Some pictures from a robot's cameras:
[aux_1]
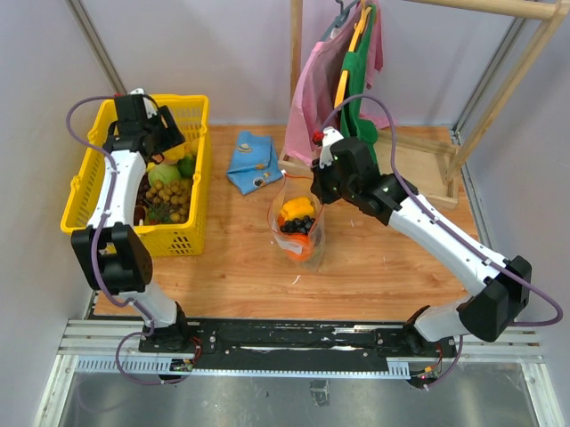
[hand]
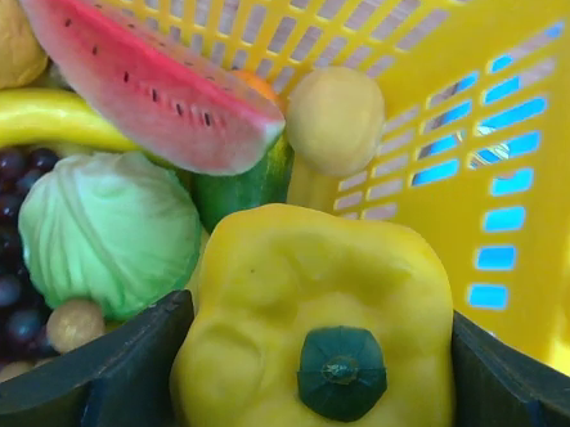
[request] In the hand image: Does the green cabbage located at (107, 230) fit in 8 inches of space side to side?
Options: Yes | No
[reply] Yes
